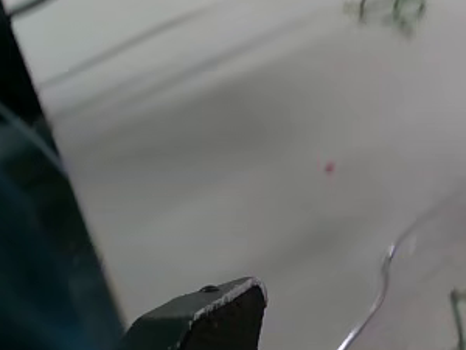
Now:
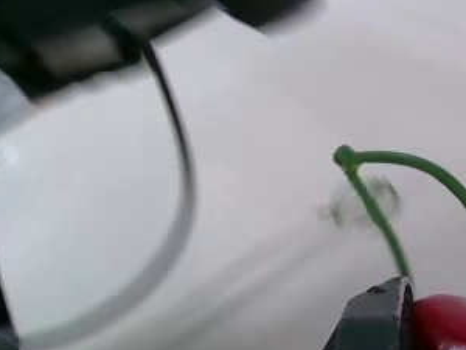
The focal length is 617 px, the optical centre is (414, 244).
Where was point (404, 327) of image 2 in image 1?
on the gripper
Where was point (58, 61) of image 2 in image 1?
out of view
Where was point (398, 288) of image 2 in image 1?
on the gripper
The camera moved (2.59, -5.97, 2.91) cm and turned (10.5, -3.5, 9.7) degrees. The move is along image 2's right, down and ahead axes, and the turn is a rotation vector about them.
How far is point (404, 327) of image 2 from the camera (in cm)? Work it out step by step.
In image 1: it moves with the camera, so can't triangulate
Estimated depth ≈ 7.7 cm
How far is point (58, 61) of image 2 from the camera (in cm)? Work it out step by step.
In image 1: out of view, so can't triangulate
Estimated depth ≈ 16.4 cm
